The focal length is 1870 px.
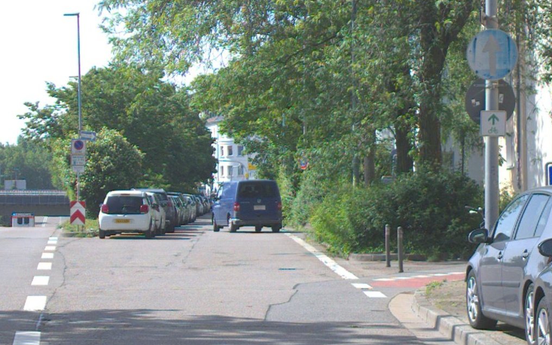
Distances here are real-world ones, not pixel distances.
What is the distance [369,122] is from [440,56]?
5.48 meters

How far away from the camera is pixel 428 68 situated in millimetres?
42010

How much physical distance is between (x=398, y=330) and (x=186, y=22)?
841 inches

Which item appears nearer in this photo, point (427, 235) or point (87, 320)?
point (87, 320)

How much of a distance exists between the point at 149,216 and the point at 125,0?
13001 millimetres

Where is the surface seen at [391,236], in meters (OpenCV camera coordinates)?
(2.45, 1.34, 39.66)

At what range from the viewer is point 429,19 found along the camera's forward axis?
139 feet

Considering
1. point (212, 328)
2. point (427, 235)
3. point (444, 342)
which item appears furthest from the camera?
point (427, 235)

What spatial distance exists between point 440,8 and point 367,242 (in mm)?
6997

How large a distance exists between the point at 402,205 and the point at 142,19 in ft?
23.7

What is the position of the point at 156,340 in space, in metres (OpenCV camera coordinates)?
(-1.17, 1.63, 18.16)

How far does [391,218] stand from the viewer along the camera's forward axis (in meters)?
39.5

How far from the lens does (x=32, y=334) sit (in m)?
18.8

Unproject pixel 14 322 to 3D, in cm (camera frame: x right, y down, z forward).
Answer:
(-286, 163, 2032)

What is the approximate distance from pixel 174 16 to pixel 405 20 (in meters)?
5.55

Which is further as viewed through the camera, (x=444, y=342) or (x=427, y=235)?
(x=427, y=235)

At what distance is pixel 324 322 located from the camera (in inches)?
811

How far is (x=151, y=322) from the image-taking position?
20.5 metres

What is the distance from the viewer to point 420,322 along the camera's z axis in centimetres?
2039

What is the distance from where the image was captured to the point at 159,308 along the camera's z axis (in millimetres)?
22642

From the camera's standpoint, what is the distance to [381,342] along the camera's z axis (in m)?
18.3

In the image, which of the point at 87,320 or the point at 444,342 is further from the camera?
the point at 87,320

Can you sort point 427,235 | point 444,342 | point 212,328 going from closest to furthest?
point 444,342
point 212,328
point 427,235
